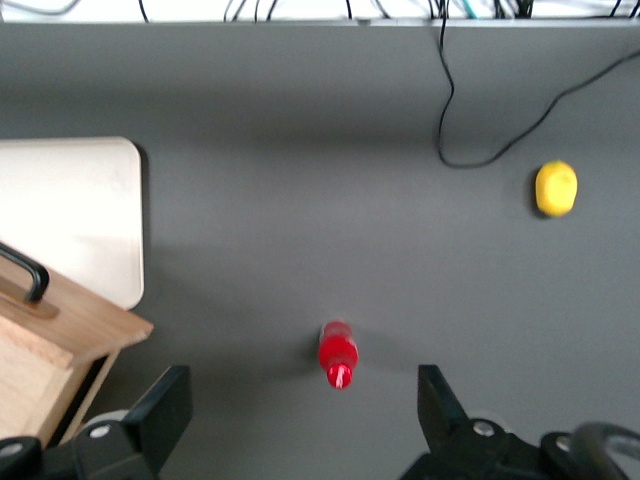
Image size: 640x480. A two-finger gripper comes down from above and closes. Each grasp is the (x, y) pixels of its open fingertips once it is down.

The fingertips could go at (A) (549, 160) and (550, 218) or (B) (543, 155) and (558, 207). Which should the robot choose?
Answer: A

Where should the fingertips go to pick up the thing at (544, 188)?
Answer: [[522, 188], [578, 191]]

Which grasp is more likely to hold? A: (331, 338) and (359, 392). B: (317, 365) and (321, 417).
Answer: A

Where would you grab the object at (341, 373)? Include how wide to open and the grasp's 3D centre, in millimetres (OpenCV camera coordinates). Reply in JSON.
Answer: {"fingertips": [[316, 366], [360, 360]], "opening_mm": 52, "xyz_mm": [16, 145, 453]}

